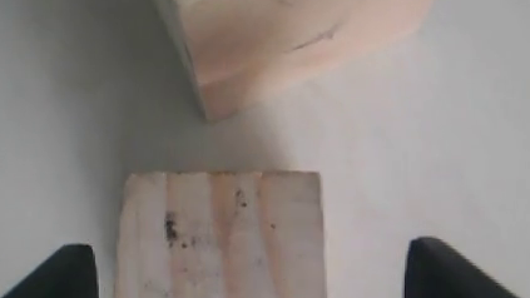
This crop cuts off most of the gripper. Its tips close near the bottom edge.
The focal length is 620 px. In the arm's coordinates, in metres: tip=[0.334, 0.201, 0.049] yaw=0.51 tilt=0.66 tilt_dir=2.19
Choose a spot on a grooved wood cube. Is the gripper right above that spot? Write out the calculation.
Grooved wood cube: pixel (222, 282)
Spot straight below the gripper: (256, 290)
Error right in the image ~ -0.008 m
Error up in the image ~ 0.002 m
Image right, in the arm's axes = (cos(yaw), sin(yaw)) = (cos(0.51), sin(0.51)) = (0.873, 0.488)
Image up, in the arm's axes = (-sin(yaw), cos(yaw)) = (-0.488, 0.873)
Move = error right * image right + error up * image up = -0.008 * (0.873, 0.488) + 0.002 * (-0.488, 0.873) = (-0.008, -0.002) m
Goal = tip + move = (0.334, 0.201) + (-0.008, -0.002) = (0.326, 0.199) m
Length of the move = sqrt((-0.008)**2 + (-0.002)**2) = 0.008 m
Lined up (within 0.02 m)? 0.008 < 0.02, so yes
